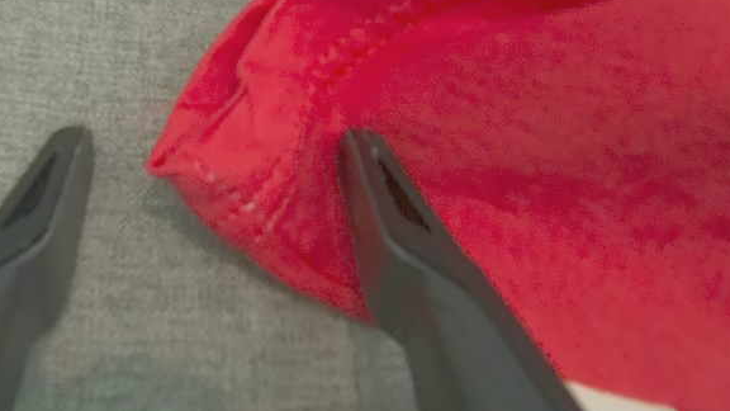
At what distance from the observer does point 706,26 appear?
9.0cm

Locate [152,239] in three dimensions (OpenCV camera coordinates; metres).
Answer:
(-0.030, 0.005, 0.087)

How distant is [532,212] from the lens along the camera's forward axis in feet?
0.357

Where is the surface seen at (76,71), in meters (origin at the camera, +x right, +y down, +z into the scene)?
(-0.045, -0.021, 0.089)

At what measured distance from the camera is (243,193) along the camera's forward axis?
0.275ft

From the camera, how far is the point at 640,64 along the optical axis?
0.092 m

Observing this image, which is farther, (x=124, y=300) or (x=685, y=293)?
(x=685, y=293)

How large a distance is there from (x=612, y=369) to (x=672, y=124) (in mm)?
38

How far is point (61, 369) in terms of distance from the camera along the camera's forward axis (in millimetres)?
77

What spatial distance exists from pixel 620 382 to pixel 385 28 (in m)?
0.064

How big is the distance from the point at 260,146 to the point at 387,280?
25mm

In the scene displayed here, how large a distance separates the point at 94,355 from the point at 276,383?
25mm

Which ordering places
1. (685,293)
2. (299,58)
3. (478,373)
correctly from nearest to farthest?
(478,373), (299,58), (685,293)

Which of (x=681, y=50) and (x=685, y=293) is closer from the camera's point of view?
(x=681, y=50)

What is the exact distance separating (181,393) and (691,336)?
81 mm

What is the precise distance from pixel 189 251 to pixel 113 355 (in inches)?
0.70

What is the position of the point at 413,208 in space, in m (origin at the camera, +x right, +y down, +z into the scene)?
(0.006, 0.000, 0.091)

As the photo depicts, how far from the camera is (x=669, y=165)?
0.101 meters

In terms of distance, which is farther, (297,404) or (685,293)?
(685,293)

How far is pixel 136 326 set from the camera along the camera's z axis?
0.272 ft

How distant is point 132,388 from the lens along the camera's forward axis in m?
0.080

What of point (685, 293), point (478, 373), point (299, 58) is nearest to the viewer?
point (478, 373)

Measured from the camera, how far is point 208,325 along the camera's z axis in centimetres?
8.7
